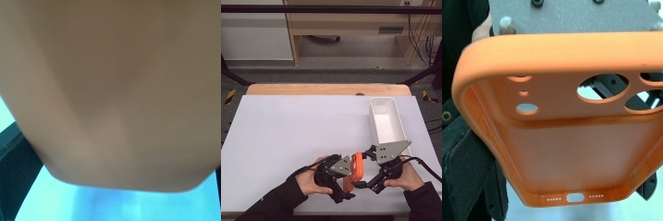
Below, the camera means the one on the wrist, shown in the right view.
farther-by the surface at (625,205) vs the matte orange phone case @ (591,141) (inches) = 4.8
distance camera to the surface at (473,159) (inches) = 3.2
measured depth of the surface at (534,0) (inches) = 3.6
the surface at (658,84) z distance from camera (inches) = 2.5
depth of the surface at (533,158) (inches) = 3.9
